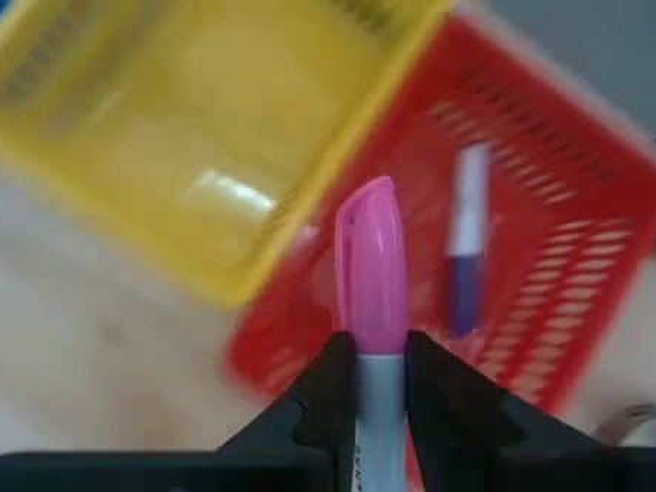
Would turning the camera left swing it toward or away from the yellow bin at (192,134)? Answer: toward
In an upside-down mirrored copy of this picture, flipped only top to bottom, which half holds the part of the red bin at (552,250): right or left? Answer: right
Tapping the red bin at (552,250) on its left edge sends it which way, away from the centre or toward the centre of the image? Answer: away from the centre
For someone looking through this camera's viewfinder, is the yellow bin at (192,134) on their left or right? Answer: left
